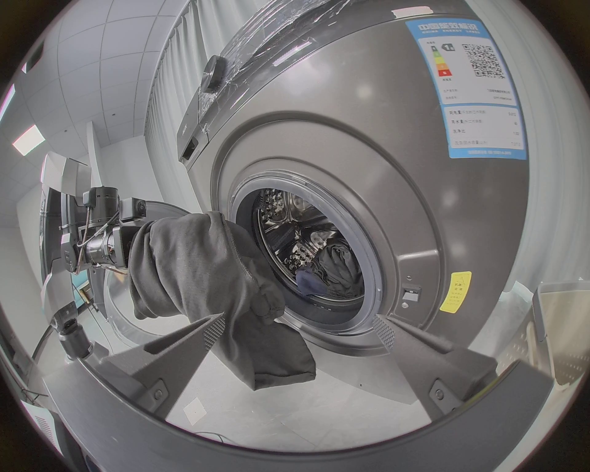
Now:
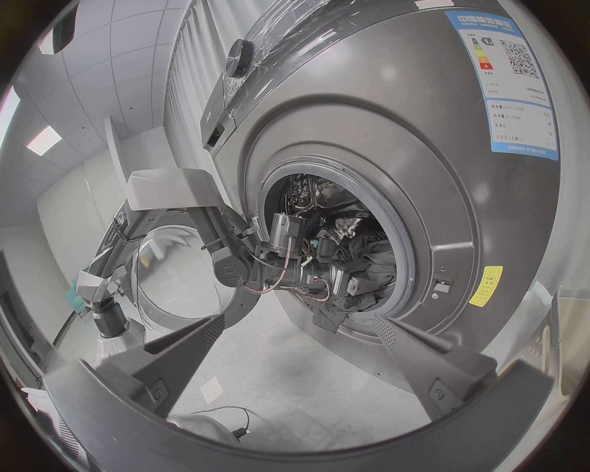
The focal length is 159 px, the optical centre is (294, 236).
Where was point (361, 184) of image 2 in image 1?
[324, 198]
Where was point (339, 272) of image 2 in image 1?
moved
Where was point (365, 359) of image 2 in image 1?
[345, 370]
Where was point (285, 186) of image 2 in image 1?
[257, 200]
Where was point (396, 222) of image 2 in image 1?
[360, 234]
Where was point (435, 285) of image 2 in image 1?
[404, 294]
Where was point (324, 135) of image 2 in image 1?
[288, 150]
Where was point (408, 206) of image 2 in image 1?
[370, 218]
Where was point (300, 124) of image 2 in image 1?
[266, 140]
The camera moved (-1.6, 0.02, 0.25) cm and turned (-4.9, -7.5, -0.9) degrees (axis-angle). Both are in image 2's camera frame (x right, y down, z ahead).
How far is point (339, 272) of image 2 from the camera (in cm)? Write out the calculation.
In image 1: it moved, so can't triangulate
Estimated depth ≈ 25.2 cm
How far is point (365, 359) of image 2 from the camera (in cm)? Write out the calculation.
In image 1: (345, 370)
Lens distortion: too large to triangulate
Estimated depth ≈ 34.8 cm
